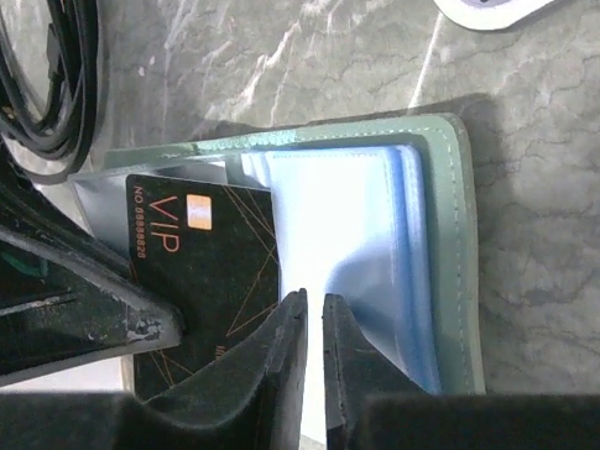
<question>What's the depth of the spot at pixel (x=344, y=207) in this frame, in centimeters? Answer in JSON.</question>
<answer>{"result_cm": 14.2}</answer>
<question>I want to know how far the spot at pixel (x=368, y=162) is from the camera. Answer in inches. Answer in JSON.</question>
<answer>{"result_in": 5.2}</answer>
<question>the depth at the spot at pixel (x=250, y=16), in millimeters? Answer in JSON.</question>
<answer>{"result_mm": 161}</answer>
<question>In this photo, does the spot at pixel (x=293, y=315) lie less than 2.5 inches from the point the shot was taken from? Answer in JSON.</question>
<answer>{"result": false}</answer>
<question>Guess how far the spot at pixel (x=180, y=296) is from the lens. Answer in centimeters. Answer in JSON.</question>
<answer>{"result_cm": 18.7}</answer>
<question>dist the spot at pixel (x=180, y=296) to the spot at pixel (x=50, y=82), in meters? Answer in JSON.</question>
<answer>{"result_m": 0.178}</answer>
